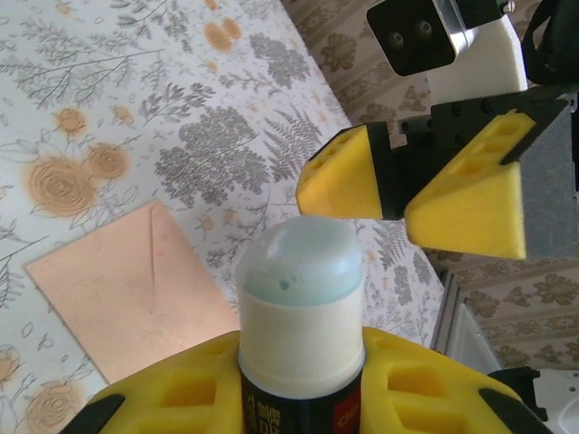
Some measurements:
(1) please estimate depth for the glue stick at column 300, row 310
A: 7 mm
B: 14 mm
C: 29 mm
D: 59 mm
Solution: D
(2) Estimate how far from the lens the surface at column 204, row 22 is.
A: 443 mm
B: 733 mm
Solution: A
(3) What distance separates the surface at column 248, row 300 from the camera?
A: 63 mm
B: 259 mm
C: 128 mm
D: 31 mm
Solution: A
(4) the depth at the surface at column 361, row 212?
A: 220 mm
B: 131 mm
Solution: A
